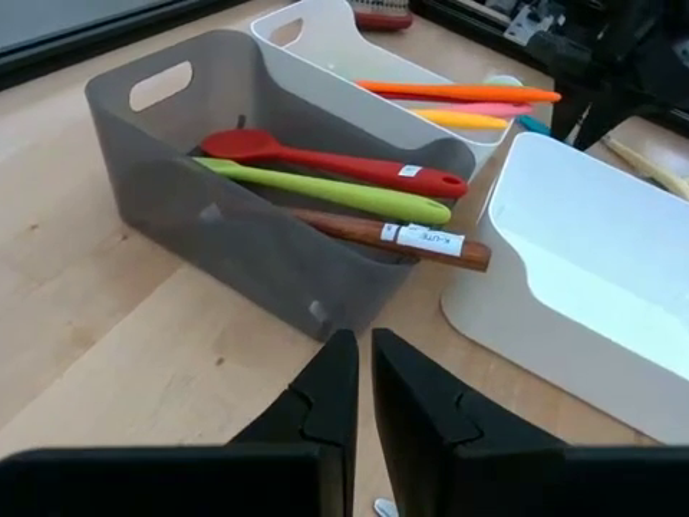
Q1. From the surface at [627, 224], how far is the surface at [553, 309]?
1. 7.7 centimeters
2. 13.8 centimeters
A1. 2

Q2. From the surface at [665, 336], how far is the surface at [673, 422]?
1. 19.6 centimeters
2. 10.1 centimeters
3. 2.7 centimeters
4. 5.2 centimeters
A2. 2

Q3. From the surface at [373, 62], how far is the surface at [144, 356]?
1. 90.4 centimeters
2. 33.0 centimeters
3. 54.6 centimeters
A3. 2

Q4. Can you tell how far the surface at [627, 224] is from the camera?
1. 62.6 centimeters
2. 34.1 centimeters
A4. 2

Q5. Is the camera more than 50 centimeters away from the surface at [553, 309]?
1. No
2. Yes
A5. 1

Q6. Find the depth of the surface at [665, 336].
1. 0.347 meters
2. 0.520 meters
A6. 1

